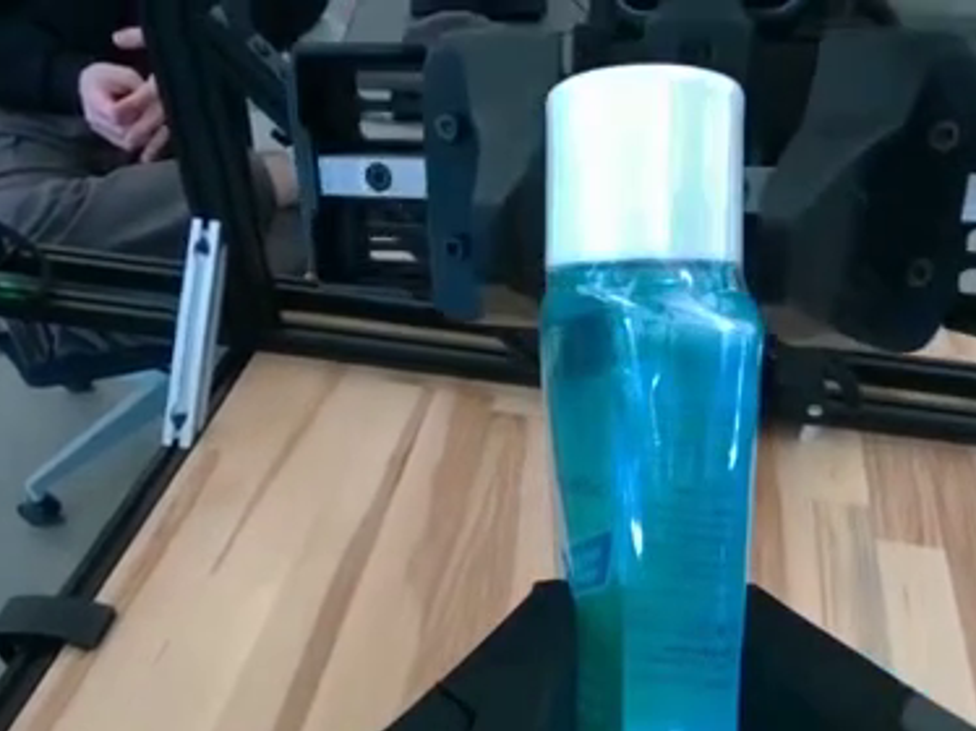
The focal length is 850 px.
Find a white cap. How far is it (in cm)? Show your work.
Pixel: (640, 118)
Edges: (549, 167), (742, 167)
Size in pixels = 742 - 549 = 193 px
True size ≈ 2.2 cm
Depth = focal length · true size / size in pixels = 850 · 2.2 / 193 = 9.7 cm
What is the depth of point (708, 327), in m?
0.088
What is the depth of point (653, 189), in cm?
9.1
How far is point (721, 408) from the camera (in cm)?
8.9
